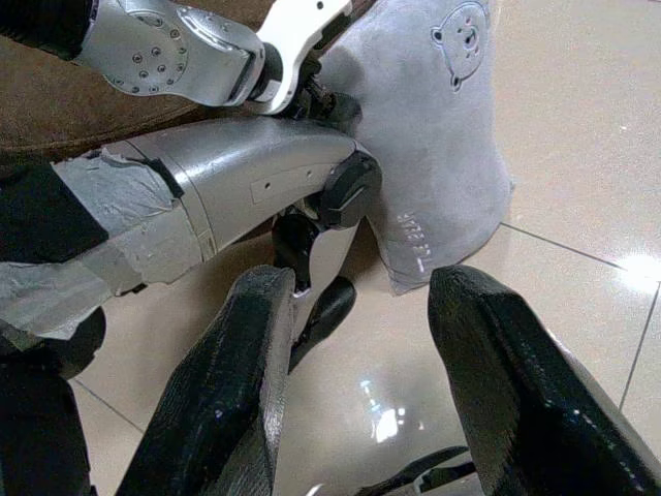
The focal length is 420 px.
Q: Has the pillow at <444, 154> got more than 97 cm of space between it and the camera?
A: Nope.
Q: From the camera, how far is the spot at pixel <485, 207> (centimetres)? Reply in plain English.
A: In this image, the depth of the spot at pixel <485, 207> is roughly 58.5 cm.
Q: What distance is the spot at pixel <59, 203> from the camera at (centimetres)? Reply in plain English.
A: The camera's distance to the spot at pixel <59, 203> comes out to 20.8 cm.
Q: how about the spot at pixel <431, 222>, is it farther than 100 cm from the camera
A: Nope.
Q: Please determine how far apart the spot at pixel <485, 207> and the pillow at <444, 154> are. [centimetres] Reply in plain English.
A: The pillow at <444, 154> lies at a distance from the spot at pixel <485, 207> of about 14.2 cm.
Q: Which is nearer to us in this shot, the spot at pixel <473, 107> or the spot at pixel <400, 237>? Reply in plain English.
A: Depth-wise, of the spot at pixel <473, 107> and the spot at pixel <400, 237>, the nearer is the spot at pixel <473, 107>.
